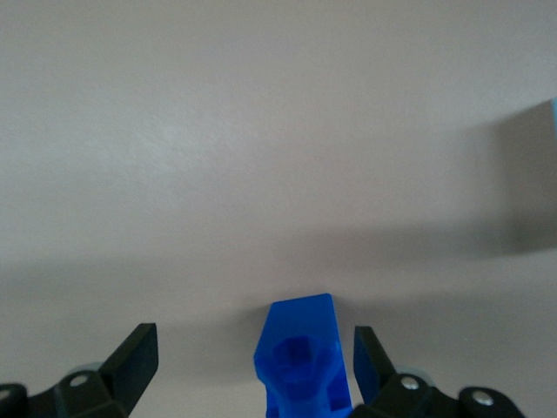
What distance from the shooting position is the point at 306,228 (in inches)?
9.65

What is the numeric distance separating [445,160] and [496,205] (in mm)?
48

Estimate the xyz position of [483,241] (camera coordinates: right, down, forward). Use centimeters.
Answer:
(14.2, 2.3, 23.5)

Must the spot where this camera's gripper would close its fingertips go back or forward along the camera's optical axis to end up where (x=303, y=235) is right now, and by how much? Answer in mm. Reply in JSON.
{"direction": "forward", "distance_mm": 91}

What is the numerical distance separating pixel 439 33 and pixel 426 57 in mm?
18

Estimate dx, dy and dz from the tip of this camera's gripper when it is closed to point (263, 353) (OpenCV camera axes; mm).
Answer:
(0, 21, 17)

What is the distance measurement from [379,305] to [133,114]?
0.23 m

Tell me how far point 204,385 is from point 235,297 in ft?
0.25

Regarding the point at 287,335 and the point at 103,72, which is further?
the point at 103,72

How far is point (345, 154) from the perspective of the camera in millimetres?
239

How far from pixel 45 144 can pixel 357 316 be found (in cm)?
27.2

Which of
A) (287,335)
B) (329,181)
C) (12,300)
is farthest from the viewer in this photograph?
(12,300)

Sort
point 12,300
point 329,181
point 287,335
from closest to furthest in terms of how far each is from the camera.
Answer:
point 287,335
point 329,181
point 12,300

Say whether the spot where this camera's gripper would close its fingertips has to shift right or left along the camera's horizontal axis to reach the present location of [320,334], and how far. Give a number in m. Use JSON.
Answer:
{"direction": "right", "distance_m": 0.031}

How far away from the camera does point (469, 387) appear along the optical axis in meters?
0.10

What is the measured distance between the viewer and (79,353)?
0.27 metres

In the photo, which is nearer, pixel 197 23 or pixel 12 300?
pixel 197 23

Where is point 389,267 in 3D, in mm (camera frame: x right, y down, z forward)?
(77, 42, 242)

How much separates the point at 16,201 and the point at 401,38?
1.034ft

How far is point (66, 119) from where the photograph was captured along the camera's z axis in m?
0.26

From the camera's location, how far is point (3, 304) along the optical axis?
270 millimetres

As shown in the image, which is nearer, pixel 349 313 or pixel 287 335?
pixel 287 335

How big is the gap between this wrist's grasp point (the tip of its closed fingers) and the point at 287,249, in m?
0.10

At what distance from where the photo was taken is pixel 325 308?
0.22m

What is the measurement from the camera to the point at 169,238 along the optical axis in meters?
0.26

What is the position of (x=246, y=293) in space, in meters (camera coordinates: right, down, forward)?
(-0.027, 0.063, 0.252)

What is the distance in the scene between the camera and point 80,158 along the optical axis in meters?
0.26
